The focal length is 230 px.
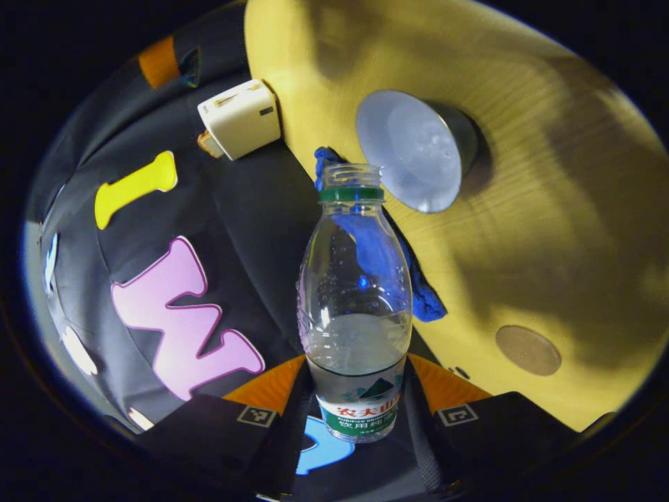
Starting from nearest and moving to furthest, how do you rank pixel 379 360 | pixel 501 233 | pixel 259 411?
pixel 259 411
pixel 379 360
pixel 501 233

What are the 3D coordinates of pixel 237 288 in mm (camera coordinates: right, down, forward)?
(-180, 78, 381)

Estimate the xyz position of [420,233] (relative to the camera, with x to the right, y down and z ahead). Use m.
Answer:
(0.086, -0.021, 0.212)

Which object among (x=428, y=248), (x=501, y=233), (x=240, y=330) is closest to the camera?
(x=501, y=233)

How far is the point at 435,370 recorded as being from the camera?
9.7cm

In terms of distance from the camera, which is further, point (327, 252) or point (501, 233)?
point (501, 233)

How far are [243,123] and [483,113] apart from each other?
0.403 meters

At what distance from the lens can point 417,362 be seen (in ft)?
0.361

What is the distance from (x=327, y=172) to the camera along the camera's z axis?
3.77 inches

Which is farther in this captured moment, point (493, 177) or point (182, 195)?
point (182, 195)

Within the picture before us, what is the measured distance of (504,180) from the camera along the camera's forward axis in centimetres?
9.3

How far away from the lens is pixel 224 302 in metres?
0.371

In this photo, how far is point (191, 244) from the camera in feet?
1.230

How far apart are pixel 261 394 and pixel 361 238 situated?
94 millimetres

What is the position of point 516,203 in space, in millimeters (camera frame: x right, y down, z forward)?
(104, -32, 94)

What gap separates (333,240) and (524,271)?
0.424ft

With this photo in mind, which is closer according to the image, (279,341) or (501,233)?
(501,233)

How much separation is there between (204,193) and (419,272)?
0.425 metres

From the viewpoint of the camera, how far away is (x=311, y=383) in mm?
109

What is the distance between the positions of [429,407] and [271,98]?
0.490m

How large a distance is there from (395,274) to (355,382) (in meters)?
0.062

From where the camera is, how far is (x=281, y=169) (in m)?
0.417

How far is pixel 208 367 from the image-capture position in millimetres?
337
